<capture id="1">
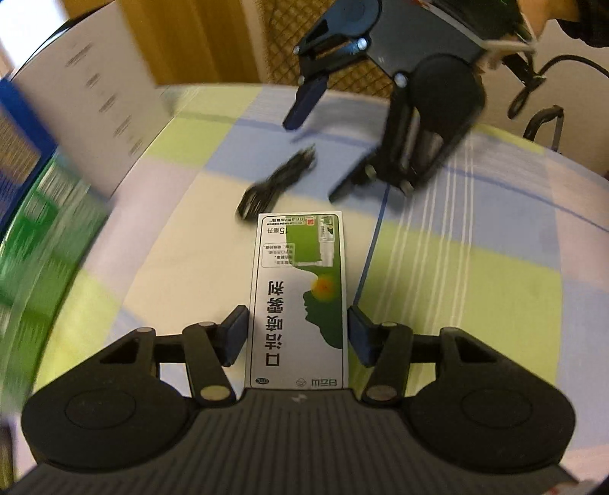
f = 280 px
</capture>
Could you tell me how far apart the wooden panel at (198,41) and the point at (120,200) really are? approx. 19.2 inches
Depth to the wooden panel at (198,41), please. approx. 19.8 inches
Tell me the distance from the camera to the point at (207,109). approx. 12.2 inches
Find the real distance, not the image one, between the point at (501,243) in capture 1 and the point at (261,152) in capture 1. approx. 8.9 inches
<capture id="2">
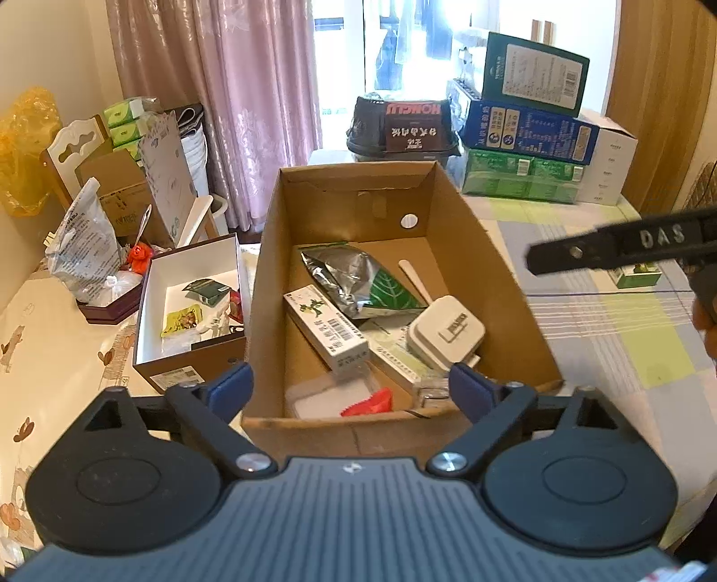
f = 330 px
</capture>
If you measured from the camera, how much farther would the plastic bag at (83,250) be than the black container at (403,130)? approx. 8.4 inches
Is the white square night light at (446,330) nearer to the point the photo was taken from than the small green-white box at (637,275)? yes
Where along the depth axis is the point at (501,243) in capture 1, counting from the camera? approx. 7.2 inches
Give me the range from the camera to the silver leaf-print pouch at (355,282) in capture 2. approx. 14.4 inches
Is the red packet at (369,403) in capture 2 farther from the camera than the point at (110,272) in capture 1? yes
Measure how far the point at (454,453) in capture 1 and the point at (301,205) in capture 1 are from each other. approx. 7.9 inches
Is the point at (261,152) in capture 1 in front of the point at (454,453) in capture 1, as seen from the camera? no
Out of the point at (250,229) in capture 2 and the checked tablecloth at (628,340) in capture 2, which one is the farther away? the point at (250,229) in capture 2
